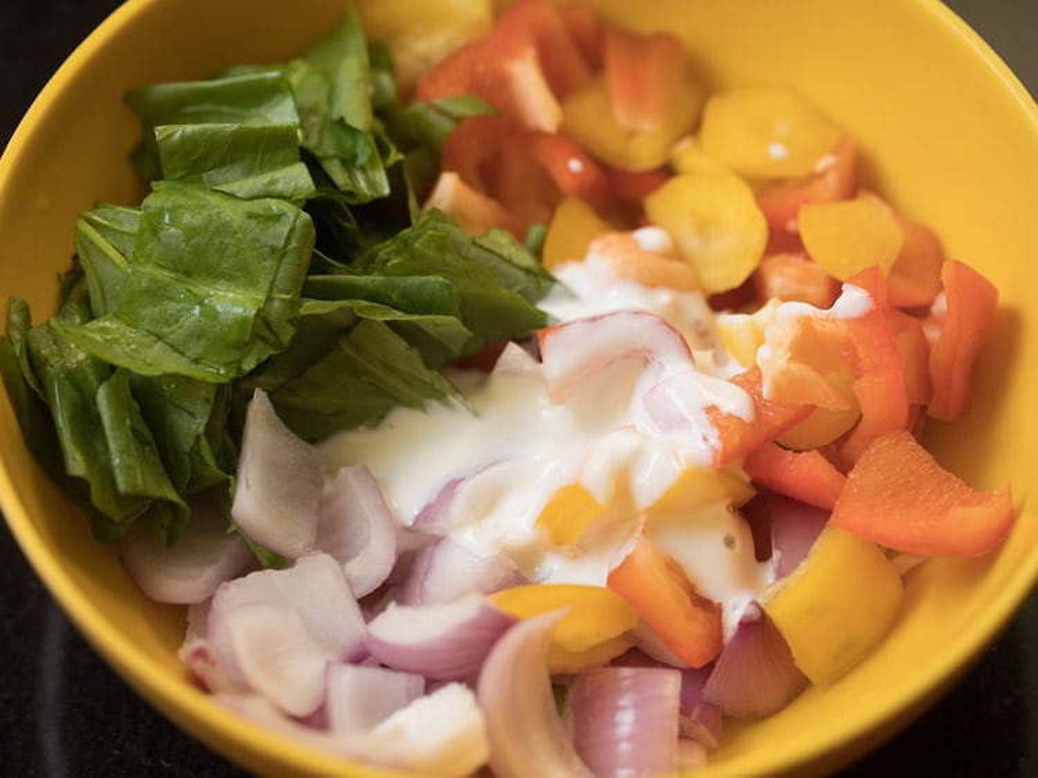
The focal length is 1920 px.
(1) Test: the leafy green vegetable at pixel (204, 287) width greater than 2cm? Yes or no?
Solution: yes
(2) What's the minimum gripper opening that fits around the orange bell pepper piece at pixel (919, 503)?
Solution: approximately 1.9cm
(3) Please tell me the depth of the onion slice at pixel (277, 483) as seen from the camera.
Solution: approximately 37.7cm
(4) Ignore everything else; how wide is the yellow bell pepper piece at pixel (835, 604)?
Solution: approximately 2.2cm
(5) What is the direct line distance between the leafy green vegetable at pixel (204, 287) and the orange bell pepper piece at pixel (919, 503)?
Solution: approximately 14.5cm
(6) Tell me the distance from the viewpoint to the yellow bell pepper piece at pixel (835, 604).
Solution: approximately 35.9cm
